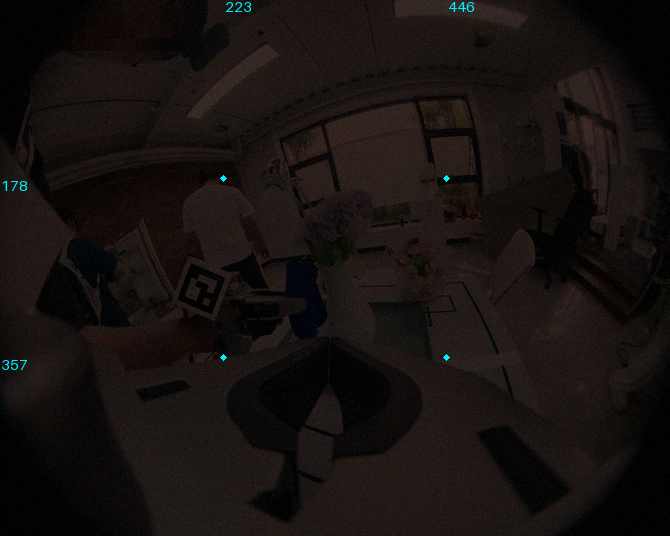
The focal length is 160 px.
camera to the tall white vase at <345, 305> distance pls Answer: 11.2 inches
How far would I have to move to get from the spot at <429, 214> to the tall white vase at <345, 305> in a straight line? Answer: 90.2 inches
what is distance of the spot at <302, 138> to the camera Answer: 101.5 inches
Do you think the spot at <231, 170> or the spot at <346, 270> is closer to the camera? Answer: The spot at <346, 270>
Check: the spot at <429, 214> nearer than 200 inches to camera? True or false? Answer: True
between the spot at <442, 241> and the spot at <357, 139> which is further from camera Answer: The spot at <357, 139>
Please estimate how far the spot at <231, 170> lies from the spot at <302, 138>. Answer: 65.1 inches
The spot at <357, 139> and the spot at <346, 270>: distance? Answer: 120.4 inches
